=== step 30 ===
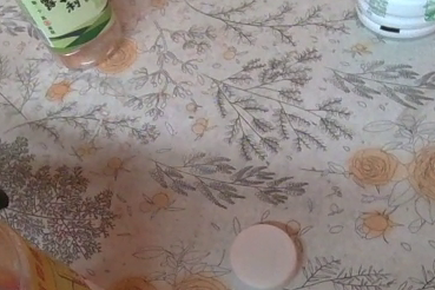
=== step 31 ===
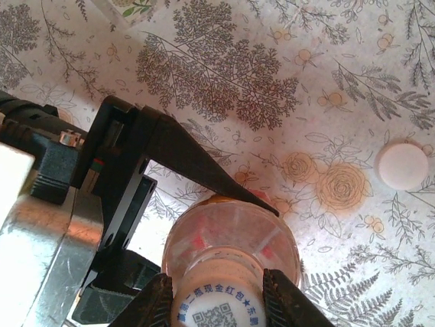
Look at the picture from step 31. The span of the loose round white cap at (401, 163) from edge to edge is 1.6 in.
